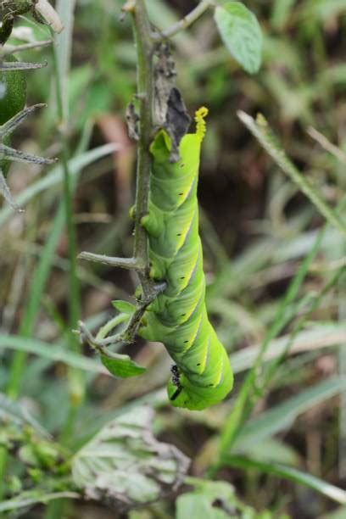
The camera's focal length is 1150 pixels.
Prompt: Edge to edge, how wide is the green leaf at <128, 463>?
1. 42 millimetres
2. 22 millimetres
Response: 1

